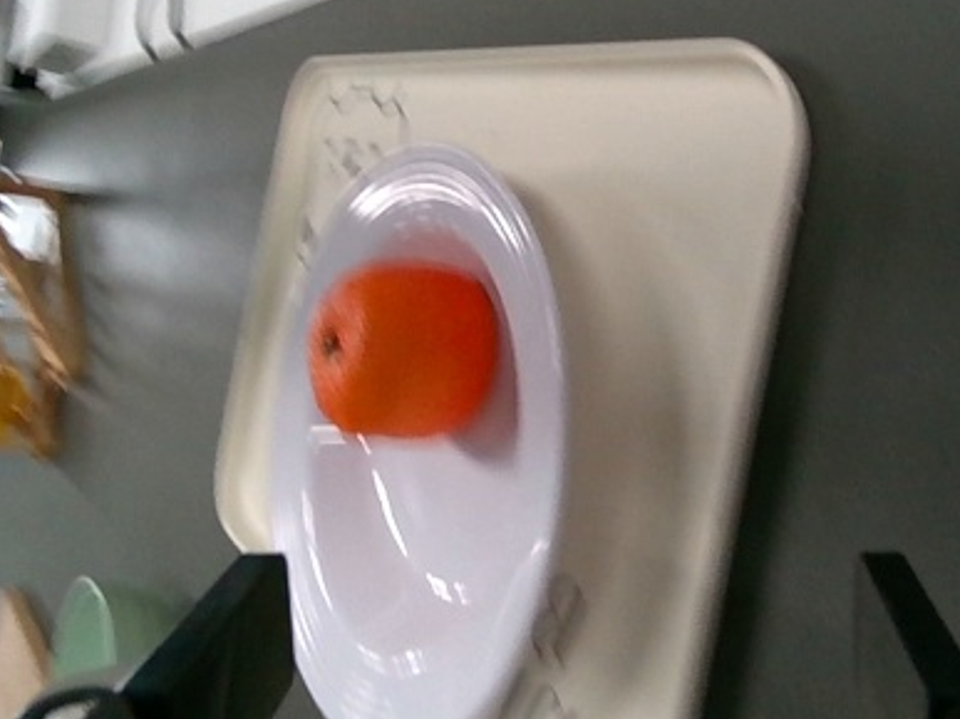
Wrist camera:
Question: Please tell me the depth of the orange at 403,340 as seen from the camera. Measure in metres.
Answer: 0.345 metres

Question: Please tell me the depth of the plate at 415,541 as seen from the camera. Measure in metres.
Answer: 0.401 metres

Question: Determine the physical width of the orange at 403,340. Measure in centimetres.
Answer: 7.1 centimetres

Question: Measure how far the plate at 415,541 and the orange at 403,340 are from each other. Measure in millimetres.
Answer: 106 millimetres

